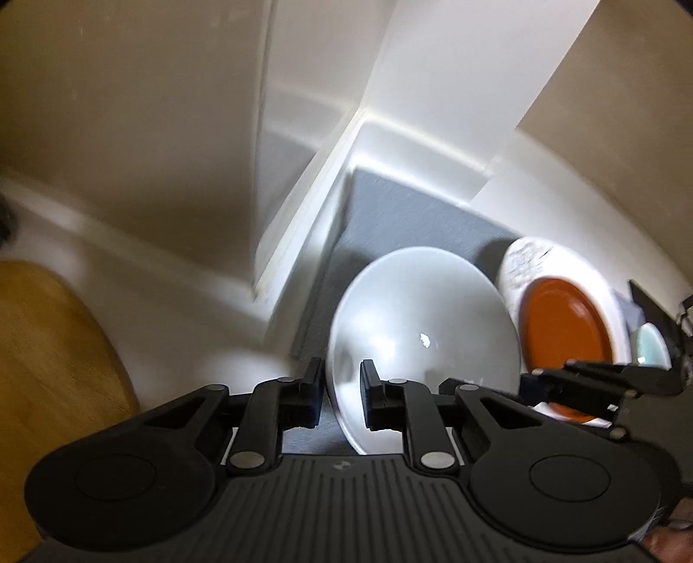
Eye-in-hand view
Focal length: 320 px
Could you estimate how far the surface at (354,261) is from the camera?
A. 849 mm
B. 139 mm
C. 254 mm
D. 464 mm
C. 254 mm
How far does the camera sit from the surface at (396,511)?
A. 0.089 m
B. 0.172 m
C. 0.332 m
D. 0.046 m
D. 0.046 m
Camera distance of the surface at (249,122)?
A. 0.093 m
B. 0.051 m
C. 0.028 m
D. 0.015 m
A. 0.093 m
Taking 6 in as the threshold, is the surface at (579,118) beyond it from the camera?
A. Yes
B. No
A. Yes
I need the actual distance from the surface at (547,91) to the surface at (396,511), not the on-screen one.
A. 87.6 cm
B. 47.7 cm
B. 47.7 cm
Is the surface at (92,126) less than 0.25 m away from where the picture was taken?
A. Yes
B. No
A. Yes
